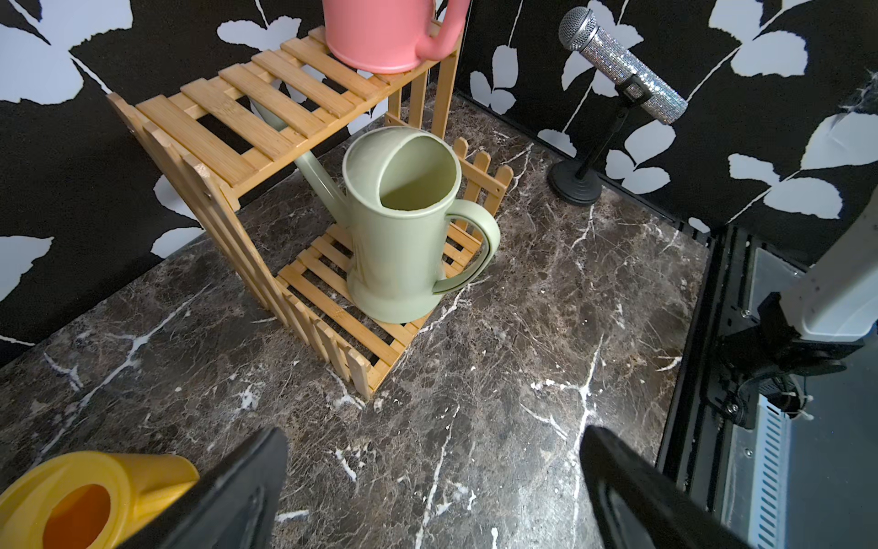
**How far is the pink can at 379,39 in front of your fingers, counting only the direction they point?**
About 9.3 inches.

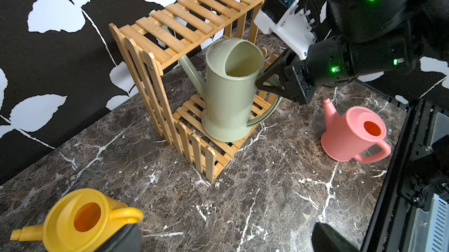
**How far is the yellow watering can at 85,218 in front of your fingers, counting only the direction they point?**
About 5.7 inches.

